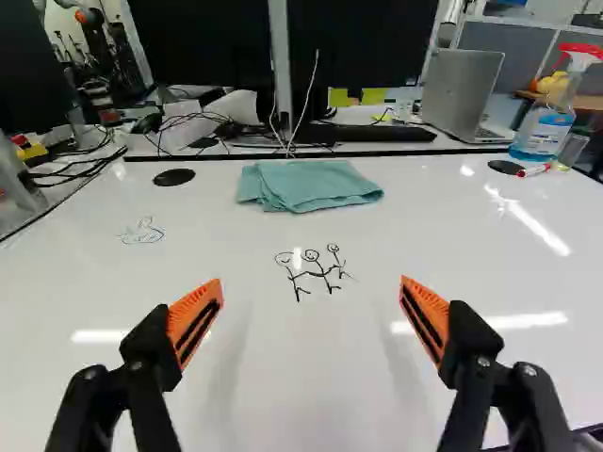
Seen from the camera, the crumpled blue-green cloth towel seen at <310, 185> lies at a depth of 18.0 inches.
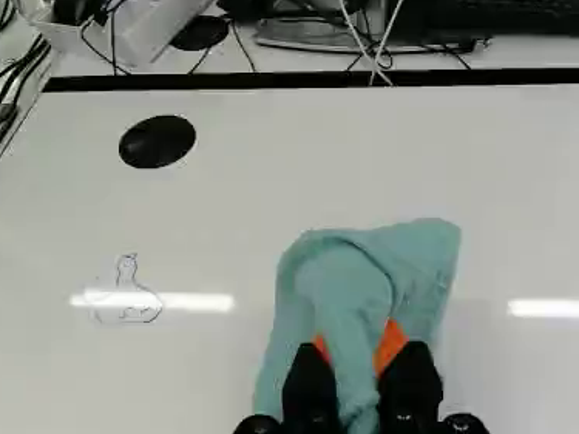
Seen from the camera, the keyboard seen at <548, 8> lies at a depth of 19.4 inches.
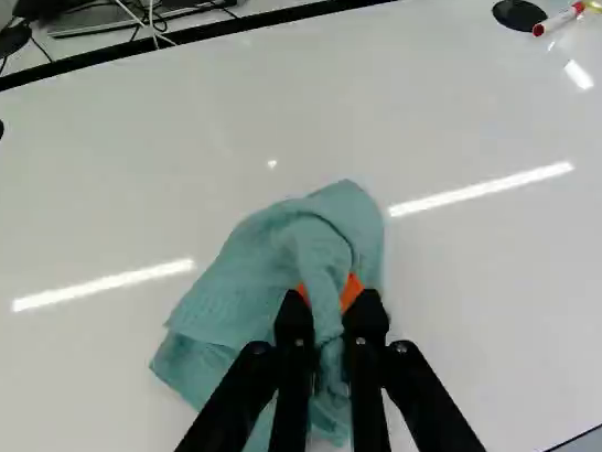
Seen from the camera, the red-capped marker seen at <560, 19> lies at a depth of 14.1 inches.
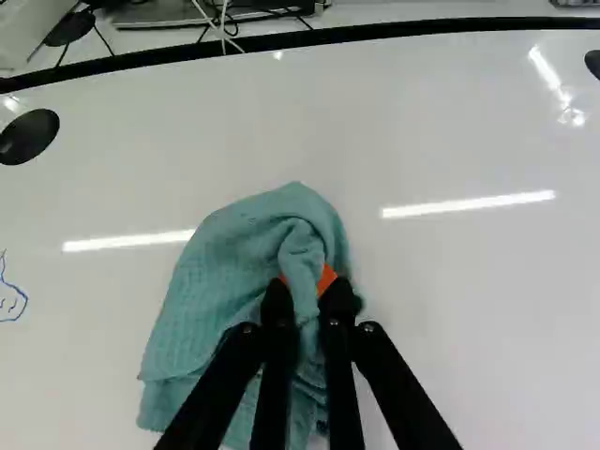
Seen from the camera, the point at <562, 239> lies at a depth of 8.6 inches.
